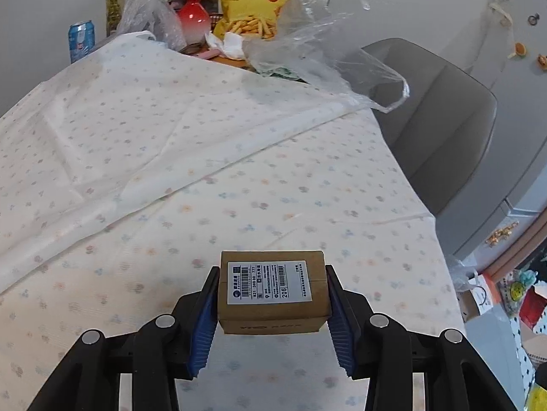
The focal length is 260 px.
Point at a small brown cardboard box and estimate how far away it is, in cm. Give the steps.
Location: (260, 319)
Endpoints: (218, 293), (328, 292)
Apparent size = sqrt((328 - 218)**2 + (293 - 292)**2) = 110 px
Physical size ~ 4.5 cm
Depth = focal length * physical size / apparent size = 260 * 4.5 / 110 = 10.6 cm
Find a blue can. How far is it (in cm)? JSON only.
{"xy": [82, 32], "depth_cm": 34.8}
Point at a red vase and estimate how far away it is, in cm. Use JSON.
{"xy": [194, 19], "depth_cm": 48.6}
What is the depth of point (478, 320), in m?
0.947
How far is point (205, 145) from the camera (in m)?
0.245
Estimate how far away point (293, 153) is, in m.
0.290
